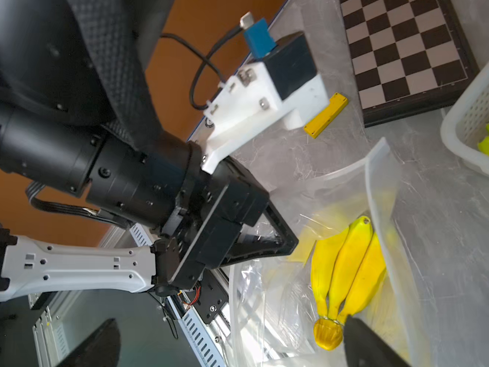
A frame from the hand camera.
Query: How far away is the banana at pixel (372, 270) from the hand's fingertips (mm)? Tell me briefly.
Result: Distance from the claw tips to the banana at pixel (372, 270) is estimated at 335 millimetres.
